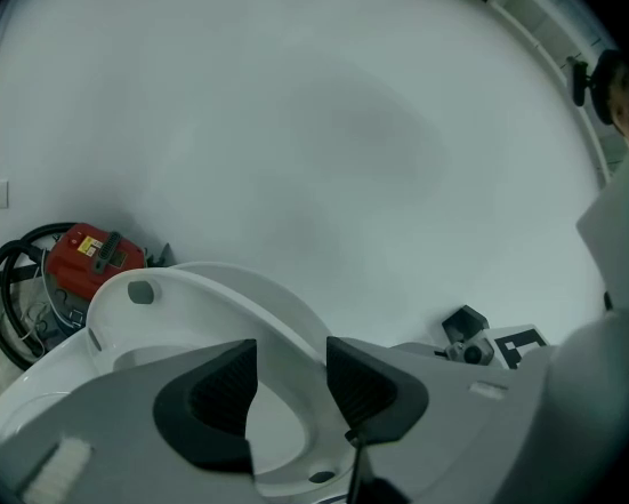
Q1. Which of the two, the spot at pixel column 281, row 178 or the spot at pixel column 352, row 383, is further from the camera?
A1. spot at pixel column 281, row 178

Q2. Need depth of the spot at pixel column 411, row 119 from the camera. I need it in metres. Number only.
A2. 0.396

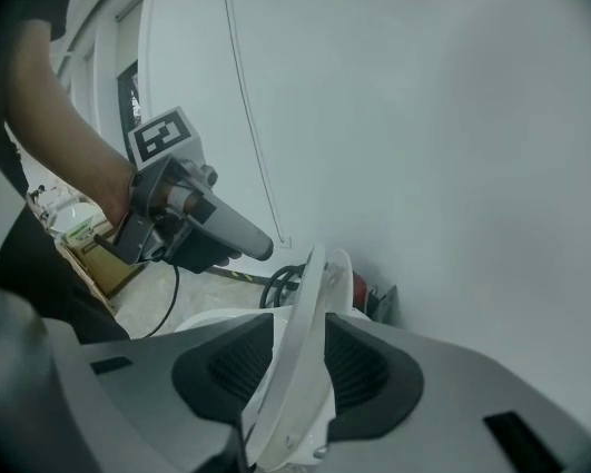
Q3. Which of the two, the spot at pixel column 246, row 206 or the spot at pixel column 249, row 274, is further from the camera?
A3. spot at pixel column 249, row 274

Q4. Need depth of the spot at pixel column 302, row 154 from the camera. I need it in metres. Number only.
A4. 0.703

